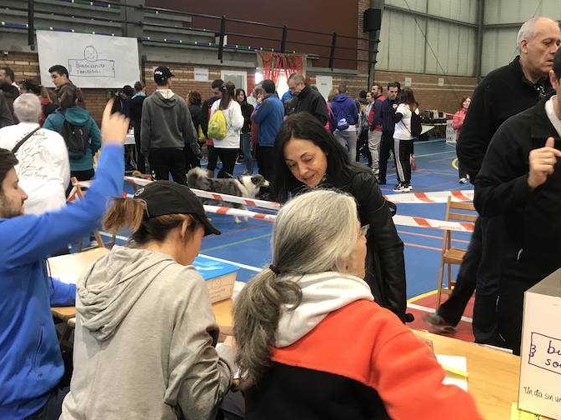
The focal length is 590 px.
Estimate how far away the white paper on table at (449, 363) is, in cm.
194.9
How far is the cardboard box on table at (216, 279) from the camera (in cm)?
272.9
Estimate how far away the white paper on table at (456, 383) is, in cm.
183.2
